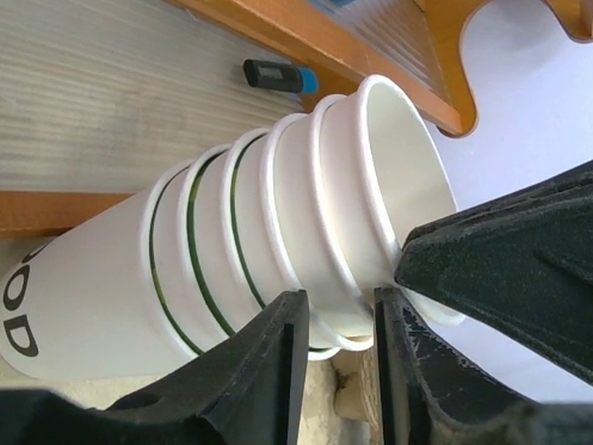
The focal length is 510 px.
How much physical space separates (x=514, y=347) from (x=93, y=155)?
0.543 m

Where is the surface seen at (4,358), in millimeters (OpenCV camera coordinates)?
(-124, 58, 239)

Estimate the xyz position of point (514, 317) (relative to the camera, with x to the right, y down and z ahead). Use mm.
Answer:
(55, 24, 124)

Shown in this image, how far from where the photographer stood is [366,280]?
143 mm

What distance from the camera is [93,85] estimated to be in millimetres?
319

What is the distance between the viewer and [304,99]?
540 mm

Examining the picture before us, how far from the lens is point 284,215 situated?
0.491 ft

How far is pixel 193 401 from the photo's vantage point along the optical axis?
7.3 cm

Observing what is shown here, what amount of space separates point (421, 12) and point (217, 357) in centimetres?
46.4

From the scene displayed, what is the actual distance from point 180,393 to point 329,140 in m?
0.089

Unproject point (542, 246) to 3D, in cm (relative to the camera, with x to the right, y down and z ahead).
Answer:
(5.8, 0.6, 11.5)

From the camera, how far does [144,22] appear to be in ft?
1.189

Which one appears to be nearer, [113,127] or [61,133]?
[61,133]

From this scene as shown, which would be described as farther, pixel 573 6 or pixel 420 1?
pixel 420 1

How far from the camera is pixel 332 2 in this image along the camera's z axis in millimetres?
251

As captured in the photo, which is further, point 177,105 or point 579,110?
point 579,110

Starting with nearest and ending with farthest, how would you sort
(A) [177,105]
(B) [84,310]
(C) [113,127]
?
(B) [84,310] → (C) [113,127] → (A) [177,105]

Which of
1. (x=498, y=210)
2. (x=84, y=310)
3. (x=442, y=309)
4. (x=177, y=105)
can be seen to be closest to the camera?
(x=498, y=210)

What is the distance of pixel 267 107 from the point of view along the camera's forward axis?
47.9 centimetres

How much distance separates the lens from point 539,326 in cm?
12.3

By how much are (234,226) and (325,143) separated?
3.7 centimetres

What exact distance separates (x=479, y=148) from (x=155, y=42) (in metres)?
0.339
